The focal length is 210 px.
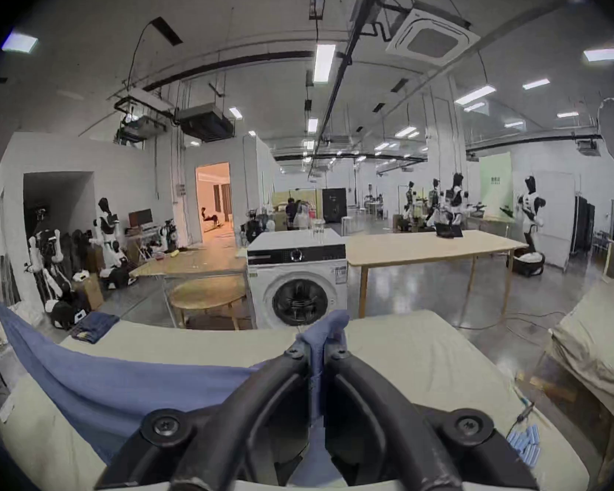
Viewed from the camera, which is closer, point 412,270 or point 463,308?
point 463,308

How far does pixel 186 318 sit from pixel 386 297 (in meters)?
2.242

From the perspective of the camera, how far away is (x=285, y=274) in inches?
47.16

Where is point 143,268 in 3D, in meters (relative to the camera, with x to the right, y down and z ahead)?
(-1.268, 0.167, 1.310)

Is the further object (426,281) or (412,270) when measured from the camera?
(412,270)

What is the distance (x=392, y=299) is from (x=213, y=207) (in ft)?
20.802

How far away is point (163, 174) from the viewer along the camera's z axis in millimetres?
4814

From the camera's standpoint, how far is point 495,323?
1352mm

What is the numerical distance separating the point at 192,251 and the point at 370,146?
8.185 metres

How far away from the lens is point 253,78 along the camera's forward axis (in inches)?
203.25

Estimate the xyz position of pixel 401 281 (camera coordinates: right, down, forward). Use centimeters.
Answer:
(128.0, 49.3, 264.3)

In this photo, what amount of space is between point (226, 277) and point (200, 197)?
554.1 cm

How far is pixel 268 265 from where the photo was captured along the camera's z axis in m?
1.184

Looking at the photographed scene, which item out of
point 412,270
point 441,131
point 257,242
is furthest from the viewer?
point 441,131

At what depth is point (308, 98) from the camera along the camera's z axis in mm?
6952

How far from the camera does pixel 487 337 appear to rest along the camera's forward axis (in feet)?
4.012

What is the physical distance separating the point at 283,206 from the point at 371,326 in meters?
6.292

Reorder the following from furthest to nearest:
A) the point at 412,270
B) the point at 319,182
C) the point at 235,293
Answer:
1. the point at 319,182
2. the point at 412,270
3. the point at 235,293

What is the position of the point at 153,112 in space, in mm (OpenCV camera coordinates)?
(-4209, -3620, 3955)

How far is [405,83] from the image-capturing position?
5358mm

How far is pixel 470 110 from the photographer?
213.45 inches

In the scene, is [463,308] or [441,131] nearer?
[463,308]

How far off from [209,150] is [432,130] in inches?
264.74
